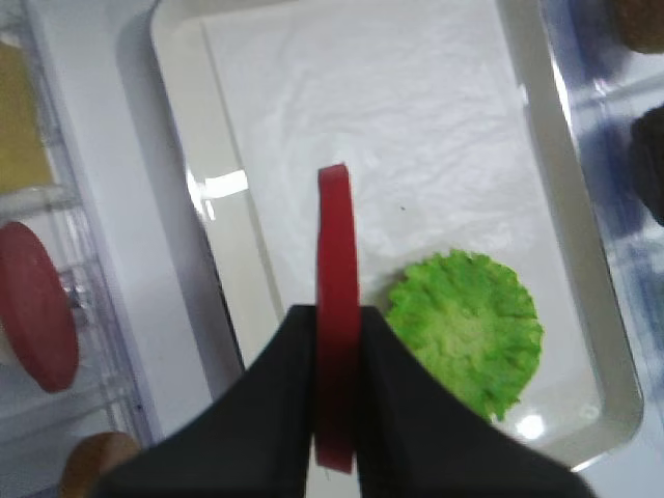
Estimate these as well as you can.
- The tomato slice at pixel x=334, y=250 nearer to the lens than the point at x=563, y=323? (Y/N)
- Y
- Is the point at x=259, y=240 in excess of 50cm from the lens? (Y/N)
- N
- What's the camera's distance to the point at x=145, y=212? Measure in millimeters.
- 299mm
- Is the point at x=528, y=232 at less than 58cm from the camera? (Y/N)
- Y
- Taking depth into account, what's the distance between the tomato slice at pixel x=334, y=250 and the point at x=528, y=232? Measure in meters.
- 0.28m
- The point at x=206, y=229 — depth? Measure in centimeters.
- 30cm
